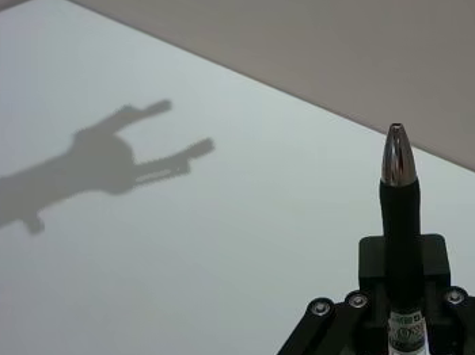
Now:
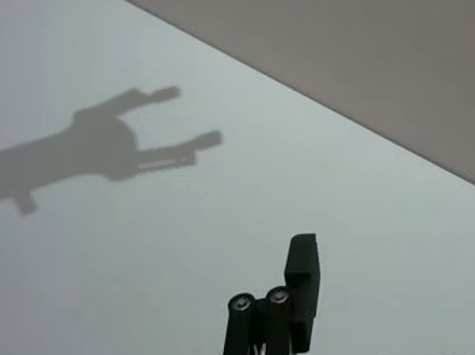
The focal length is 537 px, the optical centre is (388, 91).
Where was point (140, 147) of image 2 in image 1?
[137, 160]
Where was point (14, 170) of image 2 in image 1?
[20, 193]
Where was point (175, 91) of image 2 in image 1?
[168, 104]
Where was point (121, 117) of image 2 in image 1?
[118, 133]
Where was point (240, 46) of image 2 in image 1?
[226, 54]
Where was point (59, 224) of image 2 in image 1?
[65, 240]
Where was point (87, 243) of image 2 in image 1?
[93, 255]
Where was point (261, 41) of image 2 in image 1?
[244, 47]
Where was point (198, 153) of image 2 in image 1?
[191, 161]
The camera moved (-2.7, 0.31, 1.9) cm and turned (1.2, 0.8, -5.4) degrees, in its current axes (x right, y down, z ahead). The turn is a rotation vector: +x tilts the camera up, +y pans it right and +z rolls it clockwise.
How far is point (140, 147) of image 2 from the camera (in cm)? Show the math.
Match in image 1: (137, 160)
Lens distortion: small
Without the rotation = (137, 160) rotated by (-1.2, -0.8, 5.4) degrees = (121, 147)
Parallax in x = 121 - 140 = -19 px
Pixels from centre = 121 - 388 = -267 px
Depth = (focal length * move right - pixels from centre * move ahead) / parallax = (537 * (-2.7) - (-267) * 1.9) / (-19) = (-1449.9 - (-507.3)) / (-19) = -942.6 / (-19) = 49.6 cm
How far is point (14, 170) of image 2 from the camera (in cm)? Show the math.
Match in image 1: (20, 193)
Lens distortion: too large to triangulate
Depth ≈ 46.5 cm
